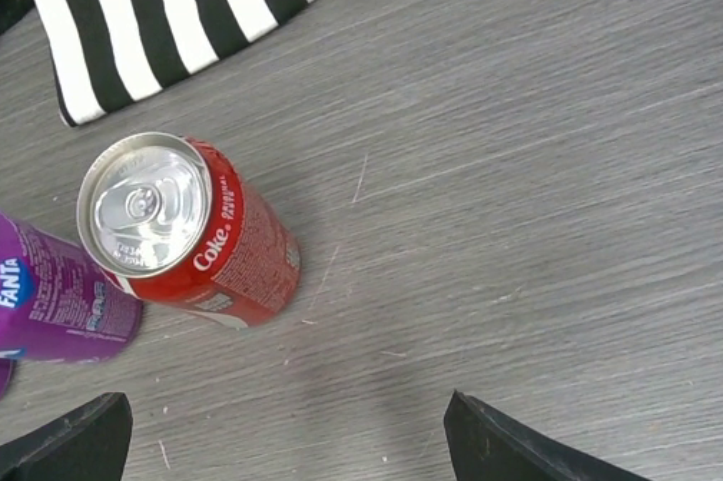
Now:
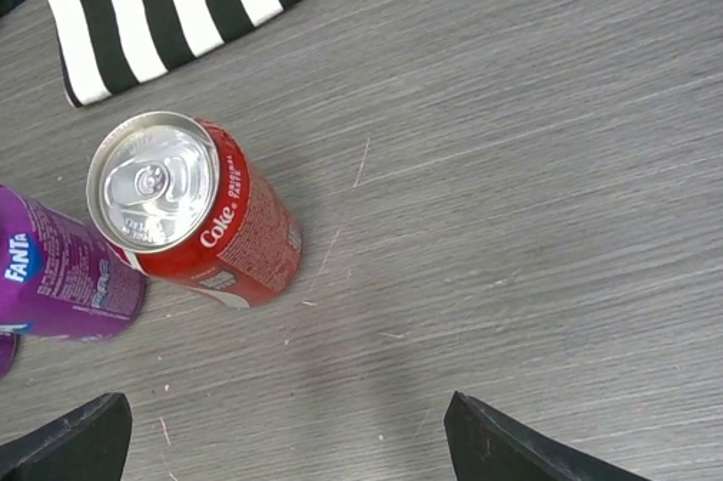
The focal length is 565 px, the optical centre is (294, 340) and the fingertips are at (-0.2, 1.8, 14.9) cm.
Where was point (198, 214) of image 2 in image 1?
[191, 237]
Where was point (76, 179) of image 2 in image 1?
[71, 199]
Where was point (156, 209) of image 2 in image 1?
[149, 232]
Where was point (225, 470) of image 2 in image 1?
out of view
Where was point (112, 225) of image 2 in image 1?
[103, 249]
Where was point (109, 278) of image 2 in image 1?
[104, 300]
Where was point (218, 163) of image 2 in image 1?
[210, 184]
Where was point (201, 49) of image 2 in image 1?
[195, 66]
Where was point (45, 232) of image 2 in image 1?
[36, 256]
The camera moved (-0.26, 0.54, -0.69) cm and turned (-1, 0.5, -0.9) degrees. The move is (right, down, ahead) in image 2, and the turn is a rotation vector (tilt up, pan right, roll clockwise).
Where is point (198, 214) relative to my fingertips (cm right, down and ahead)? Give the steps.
Match in image 1: (191, 237)
Lens distortion: small
Corrected for the turn = (191, 237) rotated by (1, -0.5, 0.9) degrees = (187, 225)
Shift in x = 187 - 198 = -11 px
Pixels from centre = 187 - 294 = -107 px
Depth = (focal length * move right - pixels from centre * move ahead) / shift = (565 * (-0.26) - (-107) * (-0.69)) / (-11) = (-146.9 - 73.83) / (-11) = -220.73 / (-11) = 20.1 cm
Right of the camera = (x - centre x) * depth / focal length = (198 - 294) * 20.1 / 565 = -3.4 cm
Down from the camera = (y - centre y) * depth / focal length = (214 - 340) * 20.1 / 565 = -4.5 cm
From the fingertips = (right, down, depth) - fingertips = (-3.4, -4.5, 20.1) - (-0.2, 1.8, 14.9) = (-3.2, -6.3, 5.2) cm
Would the fingertips close on that exact spot? no
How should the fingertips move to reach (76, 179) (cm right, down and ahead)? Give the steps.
Match in image 1: (71, 199)
Lens distortion: small
Corrected for the turn = (71, 199) rotated by (1, -0.5, 0.9) degrees = (67, 184)
Shift in x = 67 - 76 = -9 px, too small to triangulate
Depth by eye ≈ 35.1 cm
Right of the camera ≈ -13.7 cm
Down from the camera ≈ -10.1 cm
From the fingertips = (right, down, depth) - fingertips = (-13.7, -10.1, 35.1) - (-0.2, 1.8, 14.9) = (-13.5, -11.9, 20.2) cm
Would the fingertips close on that exact spot? no
